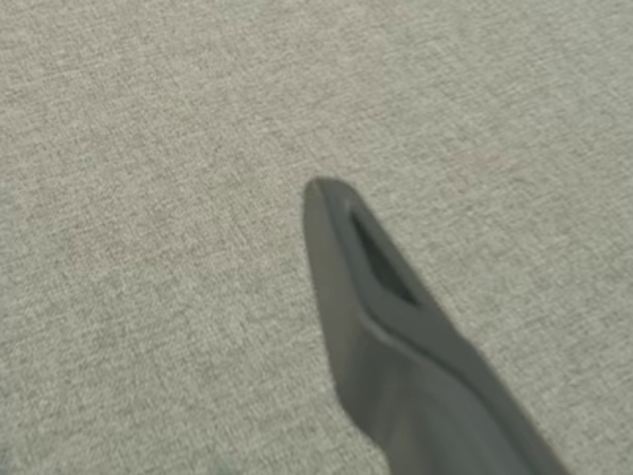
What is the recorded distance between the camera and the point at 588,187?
239mm

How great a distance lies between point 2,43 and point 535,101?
0.164 m

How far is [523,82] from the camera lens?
0.850 ft

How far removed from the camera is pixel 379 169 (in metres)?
0.221

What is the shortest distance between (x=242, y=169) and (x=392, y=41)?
0.078 m

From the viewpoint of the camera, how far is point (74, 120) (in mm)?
202

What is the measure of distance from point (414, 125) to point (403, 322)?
0.159 m

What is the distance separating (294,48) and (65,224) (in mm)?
98

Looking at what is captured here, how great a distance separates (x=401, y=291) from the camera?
8.9 centimetres

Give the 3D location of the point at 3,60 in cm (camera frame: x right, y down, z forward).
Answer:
(-8.9, -5.2, 20.8)

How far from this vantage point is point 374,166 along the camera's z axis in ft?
0.726

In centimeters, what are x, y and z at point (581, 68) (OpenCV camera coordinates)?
(8.4, -5.6, 27.1)

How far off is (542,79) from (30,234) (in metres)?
0.169

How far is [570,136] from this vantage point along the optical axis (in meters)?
0.249

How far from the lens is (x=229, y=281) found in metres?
0.188

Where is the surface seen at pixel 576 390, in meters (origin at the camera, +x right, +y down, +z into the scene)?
(0.058, 0.034, 0.200)

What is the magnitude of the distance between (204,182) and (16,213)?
0.050 metres

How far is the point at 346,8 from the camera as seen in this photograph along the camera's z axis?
0.260 metres
